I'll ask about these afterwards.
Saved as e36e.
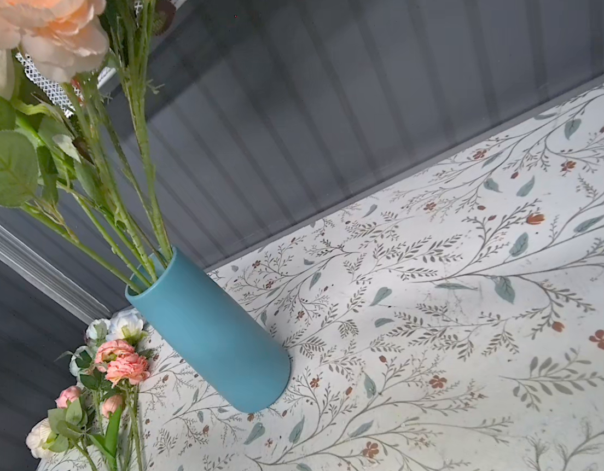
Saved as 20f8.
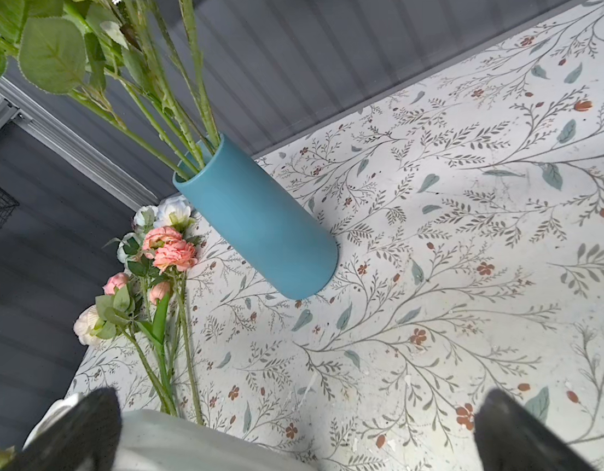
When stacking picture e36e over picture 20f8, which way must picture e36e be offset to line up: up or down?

Up.

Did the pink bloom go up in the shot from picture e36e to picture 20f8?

Yes.

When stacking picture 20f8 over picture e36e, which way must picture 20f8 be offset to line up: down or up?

Down.

